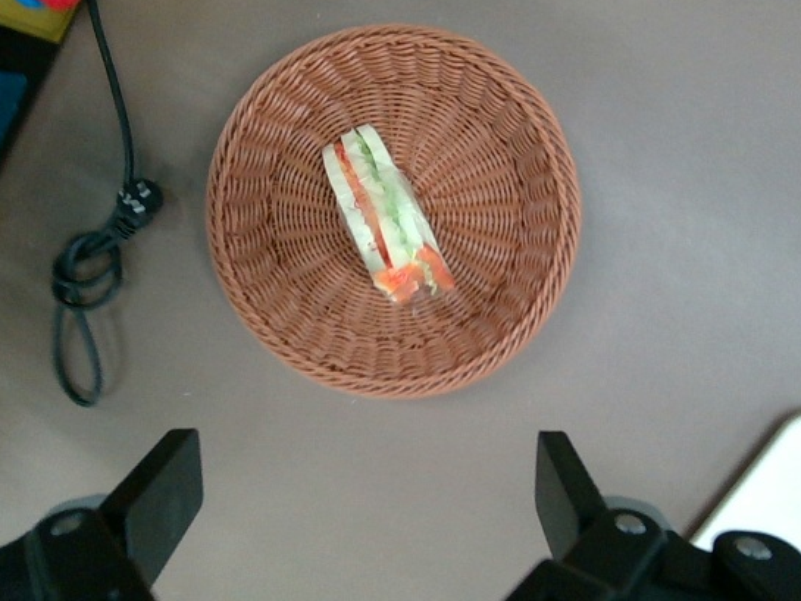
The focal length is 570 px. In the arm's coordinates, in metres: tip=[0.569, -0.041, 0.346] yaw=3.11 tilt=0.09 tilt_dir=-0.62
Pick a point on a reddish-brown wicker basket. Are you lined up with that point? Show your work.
Reddish-brown wicker basket: at (475, 138)
Where the gripper would land: (423, 285)
Offset right in the image ≈ 0.041 m
Offset up in the image ≈ 0.111 m
Image right, in the arm's axes = (cos(yaw), sin(yaw)) = (cos(3.11), sin(3.11)) = (-1.000, 0.032)
Image up, in the arm's axes = (-sin(yaw), cos(yaw)) = (-0.032, -1.000)
Move = offset right × image right + offset up × image up = 0.041 × (-1.000, 0.032) + 0.111 × (-0.032, -1.000) = (-0.045, -0.110) m
Goal = tip + move = (0.569, -0.041) + (-0.045, -0.110) = (0.524, -0.151) m
Length of the move = √((-0.045)² + (-0.110)²) = 0.119 m
Lined up (within 0.02 m)? 0.119 ≥ 0.02, so no
